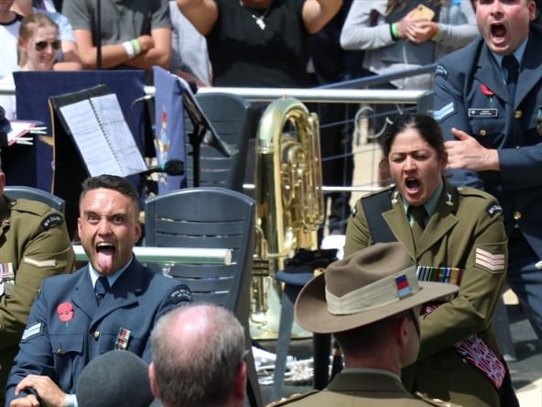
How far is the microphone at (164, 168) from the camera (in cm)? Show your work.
Edge pixels: (139, 172), (184, 172)
Physical size across the line of sight ≈ 27.6 cm
Size in the image = 184 − 139 = 45 px
Focal length ≈ 2910 px
Distance from the camera = focal length × physical size ÷ size in the image = 2910 × 27.6 ÷ 45 = 1784.8 cm
